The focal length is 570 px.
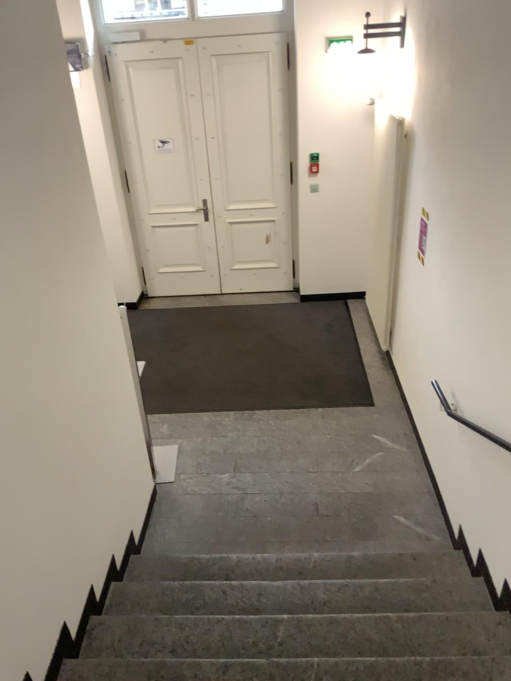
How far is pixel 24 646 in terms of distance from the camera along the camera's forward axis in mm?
1979

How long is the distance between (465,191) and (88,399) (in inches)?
86.5

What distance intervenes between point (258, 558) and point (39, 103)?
255 centimetres

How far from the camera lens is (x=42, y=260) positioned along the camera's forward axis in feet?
7.06

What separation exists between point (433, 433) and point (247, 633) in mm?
1779

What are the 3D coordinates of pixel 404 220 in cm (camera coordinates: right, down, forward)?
(124, -93, 466)

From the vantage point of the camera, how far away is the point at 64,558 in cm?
230

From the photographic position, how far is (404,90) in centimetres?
436

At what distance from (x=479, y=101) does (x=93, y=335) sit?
2184mm

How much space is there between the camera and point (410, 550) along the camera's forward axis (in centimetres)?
329

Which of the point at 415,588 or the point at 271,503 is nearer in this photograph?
the point at 415,588

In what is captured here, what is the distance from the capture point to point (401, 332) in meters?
4.83

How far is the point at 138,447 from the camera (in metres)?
3.52

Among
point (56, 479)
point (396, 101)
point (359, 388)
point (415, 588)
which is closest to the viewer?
point (56, 479)

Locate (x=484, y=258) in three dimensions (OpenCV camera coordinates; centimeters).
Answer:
(111, -36, 274)

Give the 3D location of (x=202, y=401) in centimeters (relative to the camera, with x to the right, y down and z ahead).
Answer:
(-45, 59, 488)

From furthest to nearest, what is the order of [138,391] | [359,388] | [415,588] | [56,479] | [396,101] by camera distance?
[359,388] > [396,101] > [138,391] > [415,588] > [56,479]

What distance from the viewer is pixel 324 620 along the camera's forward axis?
258 cm

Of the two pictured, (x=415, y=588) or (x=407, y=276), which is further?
(x=407, y=276)

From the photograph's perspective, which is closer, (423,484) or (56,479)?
(56,479)

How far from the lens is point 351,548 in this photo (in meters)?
3.33

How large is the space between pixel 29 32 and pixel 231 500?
9.68ft

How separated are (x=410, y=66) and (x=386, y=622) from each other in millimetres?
3710
